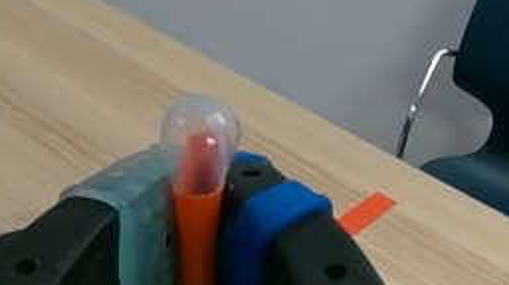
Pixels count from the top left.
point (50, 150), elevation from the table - 0.000 metres
